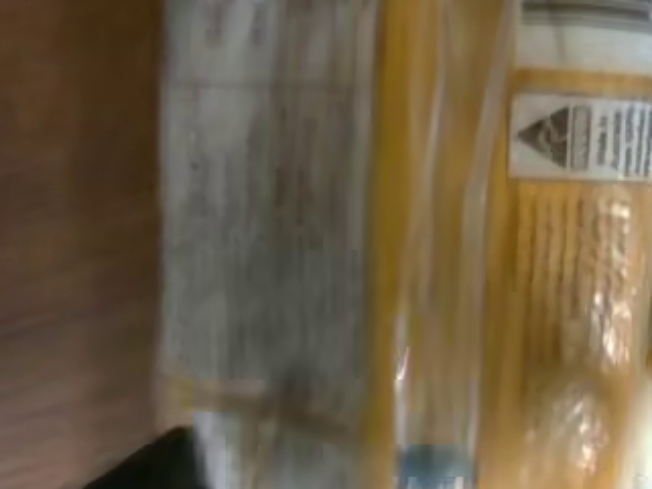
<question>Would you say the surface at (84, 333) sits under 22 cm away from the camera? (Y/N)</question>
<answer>Y</answer>
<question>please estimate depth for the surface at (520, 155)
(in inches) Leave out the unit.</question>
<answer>3.3</answer>
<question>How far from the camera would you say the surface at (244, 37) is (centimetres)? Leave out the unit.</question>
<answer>9.8</answer>
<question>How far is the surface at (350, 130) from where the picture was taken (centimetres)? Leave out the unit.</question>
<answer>8.7</answer>
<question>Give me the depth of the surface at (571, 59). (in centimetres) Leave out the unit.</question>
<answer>8.2</answer>
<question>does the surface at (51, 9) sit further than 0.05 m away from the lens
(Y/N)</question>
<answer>Y</answer>
